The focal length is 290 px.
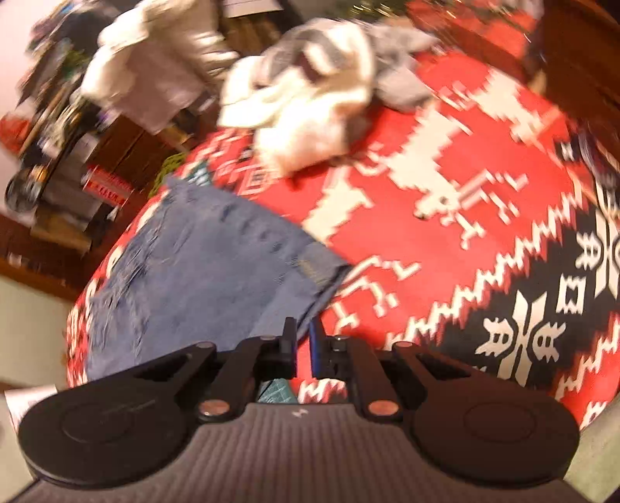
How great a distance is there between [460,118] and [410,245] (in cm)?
13.2

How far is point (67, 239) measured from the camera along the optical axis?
2.03 metres

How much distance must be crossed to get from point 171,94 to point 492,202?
103.7 centimetres

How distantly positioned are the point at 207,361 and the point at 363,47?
287 mm

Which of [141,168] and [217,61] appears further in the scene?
[141,168]

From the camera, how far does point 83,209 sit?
205.7 centimetres

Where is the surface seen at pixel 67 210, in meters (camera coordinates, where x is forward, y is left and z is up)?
(1.913, 2.049, 0.383)

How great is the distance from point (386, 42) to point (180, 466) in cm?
35.3

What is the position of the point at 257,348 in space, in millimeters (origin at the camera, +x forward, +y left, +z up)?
(91, 14, -31)

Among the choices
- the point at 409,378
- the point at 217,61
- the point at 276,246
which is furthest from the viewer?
the point at 217,61

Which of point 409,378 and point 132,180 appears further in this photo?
point 132,180

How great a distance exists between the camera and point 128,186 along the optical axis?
186.3 centimetres

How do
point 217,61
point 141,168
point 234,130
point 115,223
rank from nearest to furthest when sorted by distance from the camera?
1. point 234,130
2. point 217,61
3. point 141,168
4. point 115,223

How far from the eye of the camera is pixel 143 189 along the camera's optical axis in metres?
1.81

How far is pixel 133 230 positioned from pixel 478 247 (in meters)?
0.55

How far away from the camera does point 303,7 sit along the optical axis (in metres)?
1.11

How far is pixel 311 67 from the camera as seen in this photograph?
21.5cm

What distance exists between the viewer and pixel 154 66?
2.369 ft

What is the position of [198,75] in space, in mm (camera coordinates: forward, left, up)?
(840, 357, 640)

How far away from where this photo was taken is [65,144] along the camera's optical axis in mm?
1319

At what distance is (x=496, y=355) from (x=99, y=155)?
7.069 ft

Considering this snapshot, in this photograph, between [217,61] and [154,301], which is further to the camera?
[217,61]

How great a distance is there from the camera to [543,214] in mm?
148
